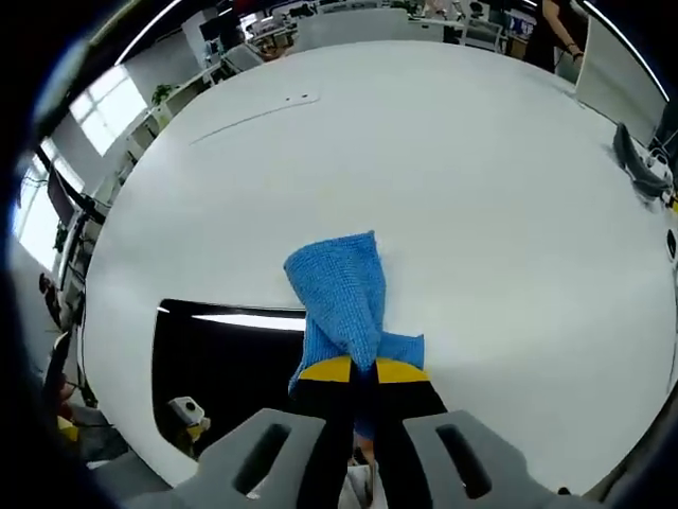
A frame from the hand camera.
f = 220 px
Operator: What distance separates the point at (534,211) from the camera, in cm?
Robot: 15.3 cm
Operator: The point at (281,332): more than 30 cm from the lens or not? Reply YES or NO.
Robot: NO
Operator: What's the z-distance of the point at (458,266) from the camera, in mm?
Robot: 146 mm
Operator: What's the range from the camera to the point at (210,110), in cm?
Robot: 41.6 cm
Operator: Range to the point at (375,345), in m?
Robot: 0.101 m
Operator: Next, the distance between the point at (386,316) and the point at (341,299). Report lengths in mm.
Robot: 44 mm
